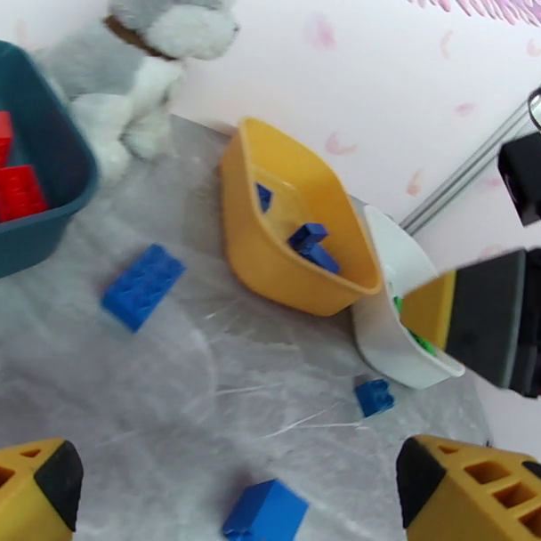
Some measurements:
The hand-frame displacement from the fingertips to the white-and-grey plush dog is 0.076 m to the left, 0.119 m up and 0.240 m forward.
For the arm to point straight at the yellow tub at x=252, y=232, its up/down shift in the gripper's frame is 0.022 m down.
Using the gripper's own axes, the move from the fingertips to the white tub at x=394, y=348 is 0.150 m to the right, 0.135 m down and 0.216 m forward.
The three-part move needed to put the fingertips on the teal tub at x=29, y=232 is 0.115 m to the left, 0.026 m up and 0.110 m forward.
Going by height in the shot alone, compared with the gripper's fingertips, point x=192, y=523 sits lower.
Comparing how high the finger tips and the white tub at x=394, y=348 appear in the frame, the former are lower.
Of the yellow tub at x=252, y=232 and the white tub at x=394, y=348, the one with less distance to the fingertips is the yellow tub.
